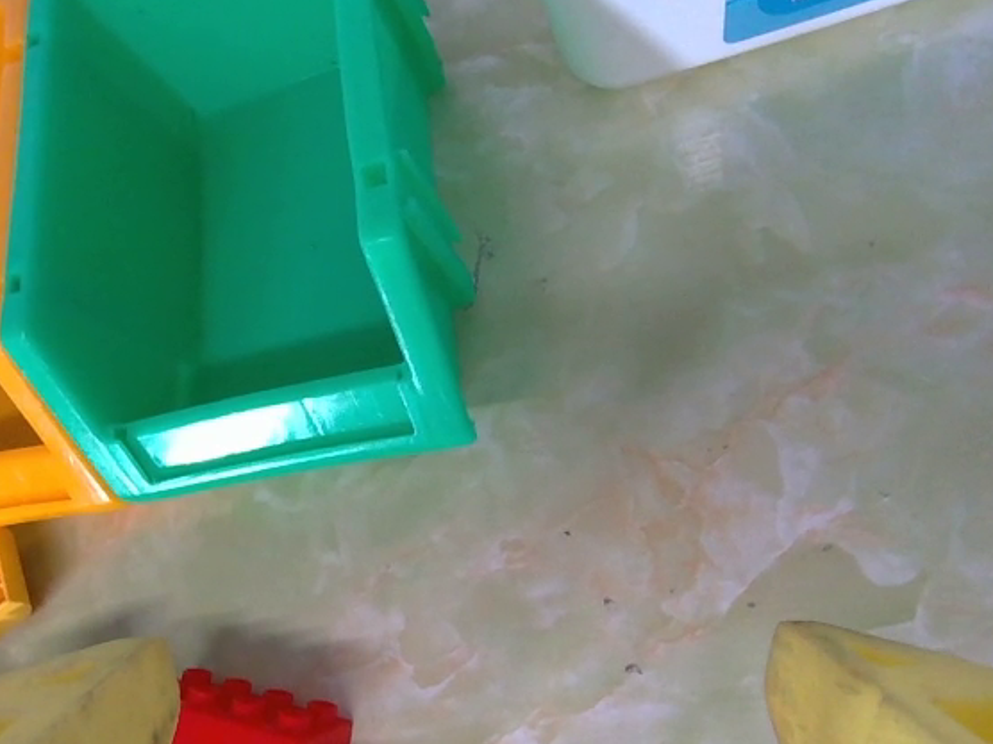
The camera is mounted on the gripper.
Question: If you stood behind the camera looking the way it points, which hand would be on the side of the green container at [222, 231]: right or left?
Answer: left

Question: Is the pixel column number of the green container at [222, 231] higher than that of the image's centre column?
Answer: no

